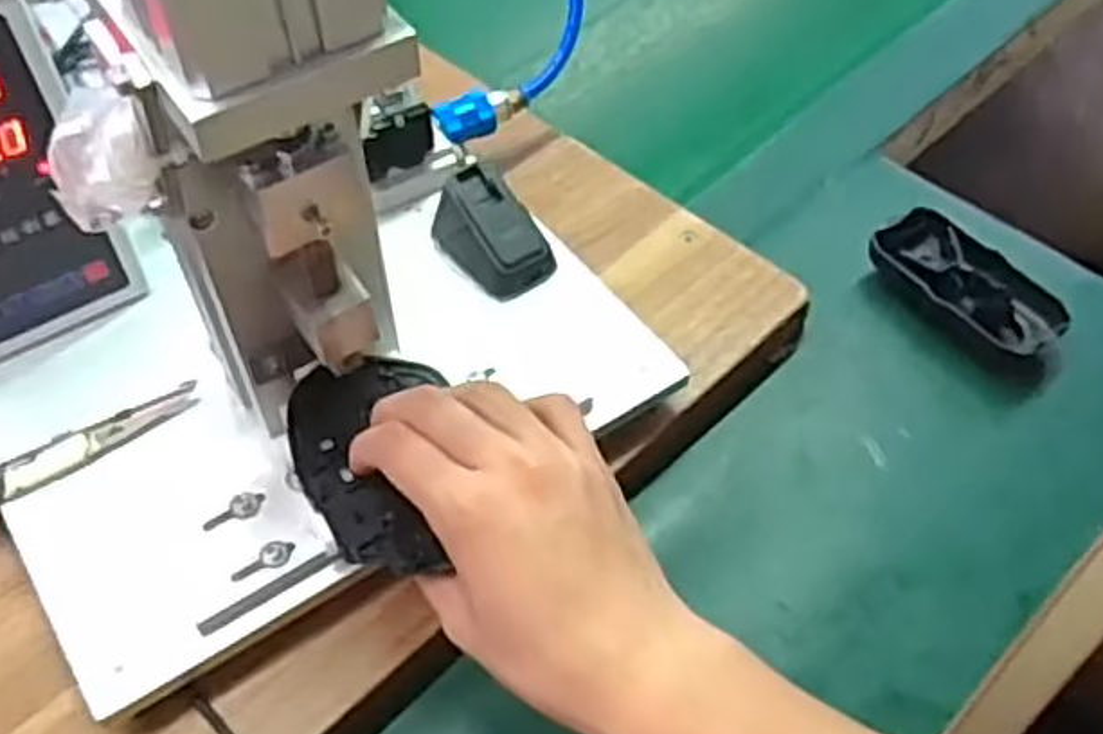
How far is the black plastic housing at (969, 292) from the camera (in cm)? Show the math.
Opposite edges: (887, 226), (1055, 345)
True size ≈ 11.5 cm
Size in the image = √((1055 - 887)² + (345 - 226)²) = 206 px
Focal length ≈ 1110 px
Distance = focal length · true size / size in the image = 1110 · 11.5 / 206 = 62.0 cm
